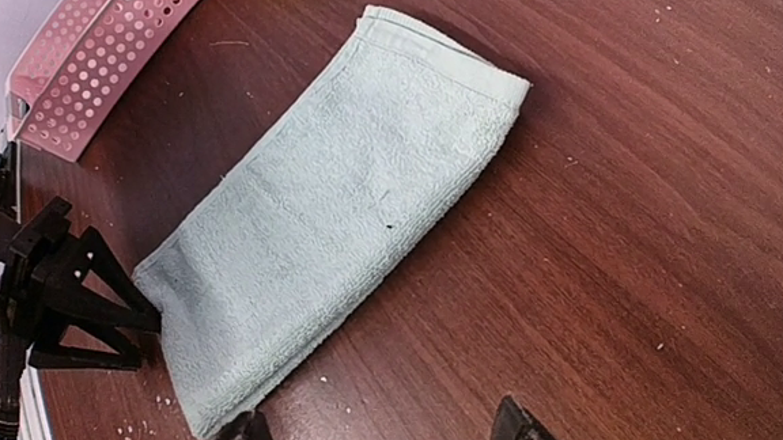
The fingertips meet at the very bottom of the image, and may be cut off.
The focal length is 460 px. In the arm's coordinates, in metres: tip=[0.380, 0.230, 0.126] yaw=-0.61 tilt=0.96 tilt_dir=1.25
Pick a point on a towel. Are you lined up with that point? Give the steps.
Towel: pixel (403, 120)
Spot straight below the gripper: (481, 420)
Error right in the picture: about -0.024 m
Error up in the picture: about 0.154 m
Picture right, in the arm's axes = (cos(yaw), sin(yaw)) = (cos(-0.61), sin(-0.61)) = (0.820, -0.573)
Picture up, in the arm's axes = (-sin(yaw), cos(yaw)) = (0.573, 0.820)
Move = error right * picture right + error up * picture up = -0.024 * (0.820, -0.573) + 0.154 * (0.573, 0.820) = (0.069, 0.140) m
Goal = tip + move = (0.380, 0.230) + (0.069, 0.140) = (0.449, 0.370) m
Length of the move = sqrt(0.069^2 + 0.140^2) = 0.156 m
Lined up (within 0.02 m)? 0.156 >= 0.02, so no
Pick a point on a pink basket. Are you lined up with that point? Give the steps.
Pink basket: pixel (101, 35)
Spot straight below the gripper: (481, 420)
Error right in the picture: about -0.306 m
Error up in the picture: about 0.321 m
Picture right, in the arm's axes = (cos(yaw), sin(yaw)) = (cos(-0.61), sin(-0.61)) = (0.820, -0.573)
Picture up, in the arm's axes = (-sin(yaw), cos(yaw)) = (0.573, 0.820)
Move = error right * picture right + error up * picture up = -0.306 * (0.820, -0.573) + 0.321 * (0.573, 0.820) = (-0.067, 0.439) m
Goal = tip + move = (0.380, 0.230) + (-0.067, 0.439) = (0.313, 0.669) m
Length of the move = sqrt((-0.067)^2 + 0.439^2) = 0.444 m
Lined up (within 0.02 m)? 0.444 >= 0.02, so no
